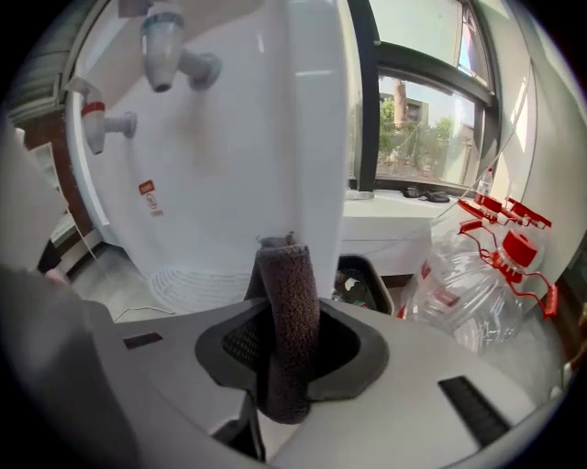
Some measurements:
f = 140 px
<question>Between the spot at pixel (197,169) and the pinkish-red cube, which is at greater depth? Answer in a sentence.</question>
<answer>There isn't a pinkish-red cube in this view.</answer>
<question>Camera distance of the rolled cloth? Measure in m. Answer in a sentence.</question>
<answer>The depth is 0.07 m.</answer>
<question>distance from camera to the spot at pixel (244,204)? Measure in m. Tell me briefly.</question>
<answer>Looks like 0.11 m.</answer>
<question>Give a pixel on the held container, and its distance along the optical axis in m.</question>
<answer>I don't see any held container in this image.</answer>
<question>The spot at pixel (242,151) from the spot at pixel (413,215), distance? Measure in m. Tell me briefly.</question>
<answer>Estimated: 0.54 m.</answer>
